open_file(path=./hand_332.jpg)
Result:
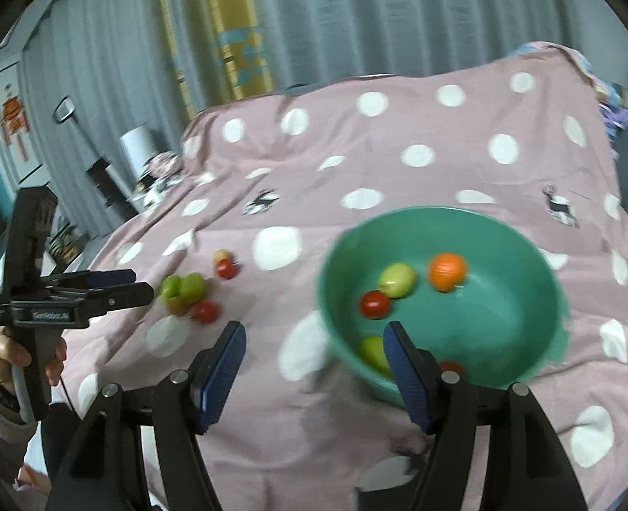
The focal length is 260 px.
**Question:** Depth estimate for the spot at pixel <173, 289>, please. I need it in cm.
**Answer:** 32.1 cm

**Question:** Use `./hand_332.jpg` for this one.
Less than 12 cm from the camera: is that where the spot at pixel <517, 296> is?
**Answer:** Nope

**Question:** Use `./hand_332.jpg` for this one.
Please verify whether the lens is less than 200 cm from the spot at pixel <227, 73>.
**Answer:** Yep

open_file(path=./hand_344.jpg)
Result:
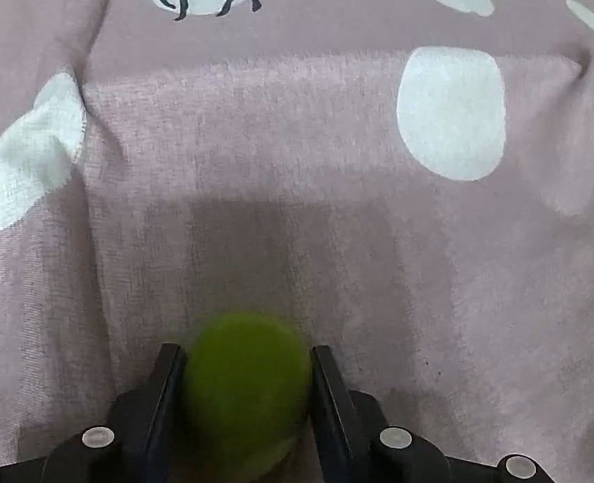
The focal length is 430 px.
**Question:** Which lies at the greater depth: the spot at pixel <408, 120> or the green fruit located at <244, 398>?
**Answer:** The spot at pixel <408, 120>

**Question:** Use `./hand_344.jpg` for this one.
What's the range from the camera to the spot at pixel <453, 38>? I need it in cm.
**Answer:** 24.3 cm

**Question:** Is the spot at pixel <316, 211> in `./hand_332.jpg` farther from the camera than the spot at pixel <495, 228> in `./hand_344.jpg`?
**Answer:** Yep

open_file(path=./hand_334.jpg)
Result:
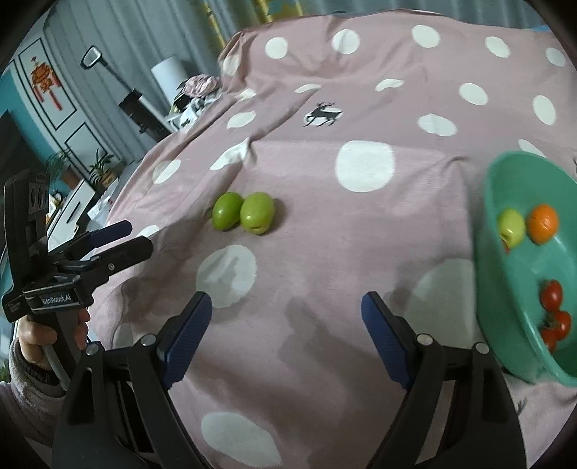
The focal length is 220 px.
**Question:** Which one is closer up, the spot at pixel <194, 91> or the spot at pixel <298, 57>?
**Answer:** The spot at pixel <298, 57>

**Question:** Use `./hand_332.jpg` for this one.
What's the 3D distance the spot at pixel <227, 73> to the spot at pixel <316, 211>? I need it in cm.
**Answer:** 92.9 cm

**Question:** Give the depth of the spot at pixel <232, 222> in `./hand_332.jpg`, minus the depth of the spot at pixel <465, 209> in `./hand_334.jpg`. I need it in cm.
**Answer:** 31.2 cm

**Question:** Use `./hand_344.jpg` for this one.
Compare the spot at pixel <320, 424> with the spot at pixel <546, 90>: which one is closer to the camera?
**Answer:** The spot at pixel <320, 424>

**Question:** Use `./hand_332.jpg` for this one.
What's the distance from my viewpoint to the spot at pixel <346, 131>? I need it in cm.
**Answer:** 57.6 cm

